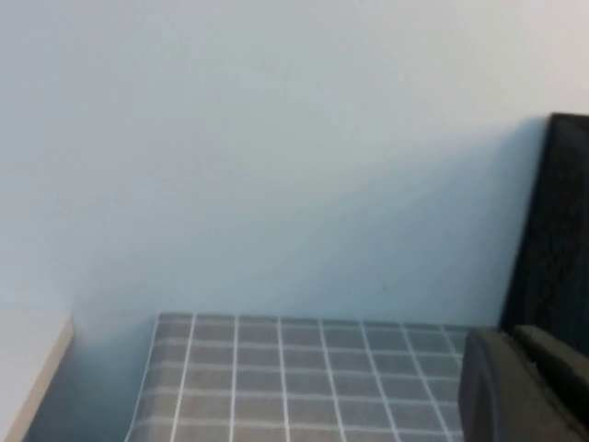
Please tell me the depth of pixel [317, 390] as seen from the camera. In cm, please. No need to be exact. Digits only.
55

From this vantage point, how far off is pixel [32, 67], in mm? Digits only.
536

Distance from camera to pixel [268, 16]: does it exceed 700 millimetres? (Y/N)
N

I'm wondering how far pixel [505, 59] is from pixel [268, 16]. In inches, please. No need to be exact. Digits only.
10

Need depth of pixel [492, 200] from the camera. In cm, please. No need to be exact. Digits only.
62

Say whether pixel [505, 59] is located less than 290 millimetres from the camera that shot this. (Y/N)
N

